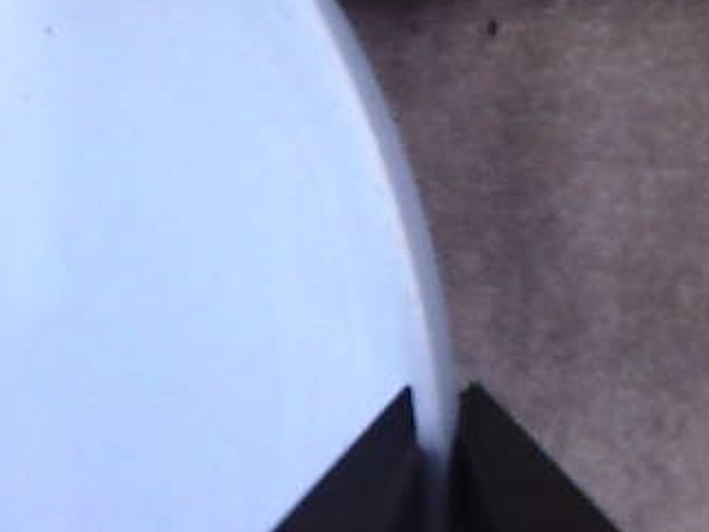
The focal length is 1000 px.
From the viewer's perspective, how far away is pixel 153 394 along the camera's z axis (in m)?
0.17

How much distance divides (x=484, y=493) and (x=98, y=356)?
0.338 feet

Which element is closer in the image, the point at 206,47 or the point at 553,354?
the point at 206,47

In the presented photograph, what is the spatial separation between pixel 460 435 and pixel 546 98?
14.9cm

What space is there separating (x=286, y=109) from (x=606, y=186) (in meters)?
0.12

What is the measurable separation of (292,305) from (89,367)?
55 millimetres

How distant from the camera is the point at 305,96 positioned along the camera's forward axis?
0.431ft

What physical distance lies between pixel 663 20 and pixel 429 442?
155mm

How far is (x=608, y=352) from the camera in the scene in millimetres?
225

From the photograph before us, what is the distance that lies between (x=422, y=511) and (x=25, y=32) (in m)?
0.12

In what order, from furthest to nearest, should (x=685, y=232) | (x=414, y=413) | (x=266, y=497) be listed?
(x=685, y=232), (x=266, y=497), (x=414, y=413)

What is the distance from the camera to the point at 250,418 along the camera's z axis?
15.7 centimetres

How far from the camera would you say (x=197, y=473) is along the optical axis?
168 mm

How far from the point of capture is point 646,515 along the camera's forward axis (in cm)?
21.6

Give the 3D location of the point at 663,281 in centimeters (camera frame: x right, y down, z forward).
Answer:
(6.9, 0.4, 22.0)

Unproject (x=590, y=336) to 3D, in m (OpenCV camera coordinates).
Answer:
(0.054, 0.016, 0.228)

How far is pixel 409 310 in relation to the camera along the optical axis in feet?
0.34

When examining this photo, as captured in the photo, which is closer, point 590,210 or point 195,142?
point 195,142

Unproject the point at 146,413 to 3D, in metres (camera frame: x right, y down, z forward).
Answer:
(-0.035, 0.025, 0.175)

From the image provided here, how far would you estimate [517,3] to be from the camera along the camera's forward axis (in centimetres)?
24.9

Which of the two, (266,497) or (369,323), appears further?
(266,497)

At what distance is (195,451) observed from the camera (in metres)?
0.17

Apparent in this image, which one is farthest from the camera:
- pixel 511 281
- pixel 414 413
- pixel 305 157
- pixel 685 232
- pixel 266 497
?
pixel 511 281
